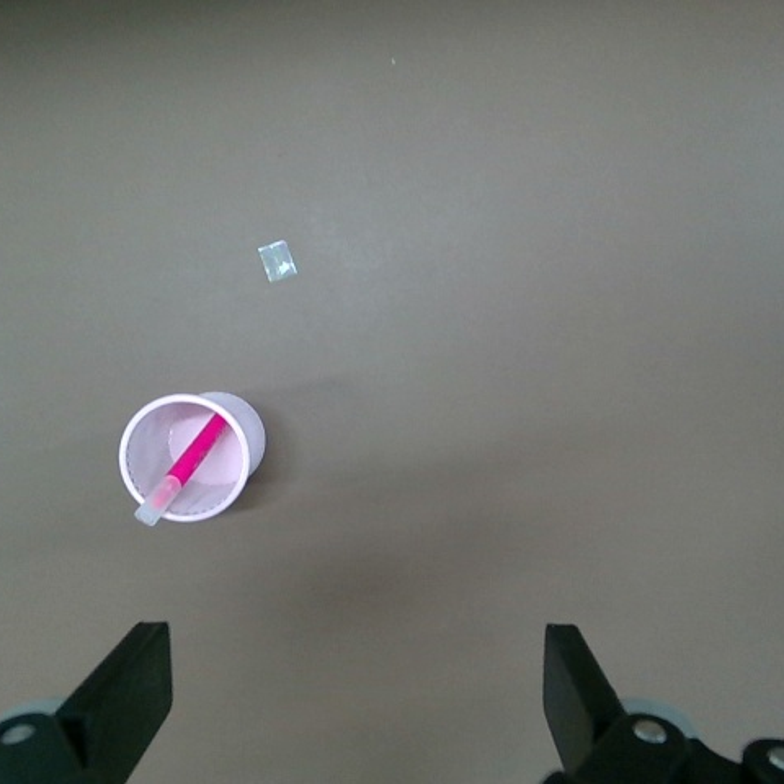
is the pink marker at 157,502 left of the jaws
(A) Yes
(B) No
A
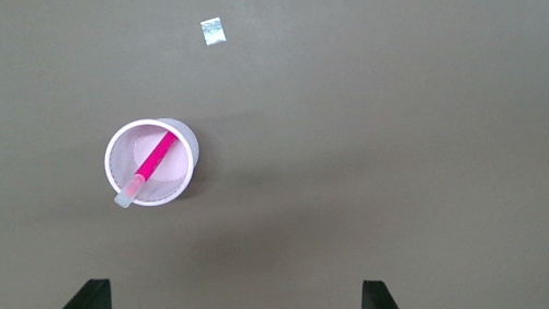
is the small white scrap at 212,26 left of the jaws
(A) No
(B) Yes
B
